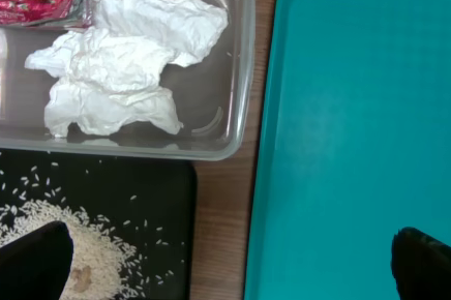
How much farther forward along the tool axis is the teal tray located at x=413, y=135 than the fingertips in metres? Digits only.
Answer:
0.237
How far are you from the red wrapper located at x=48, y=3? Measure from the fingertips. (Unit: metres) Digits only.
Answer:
0.320
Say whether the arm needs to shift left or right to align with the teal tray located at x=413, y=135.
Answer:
right
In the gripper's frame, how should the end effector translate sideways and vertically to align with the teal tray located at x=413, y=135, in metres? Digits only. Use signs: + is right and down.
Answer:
0.187, 0.093
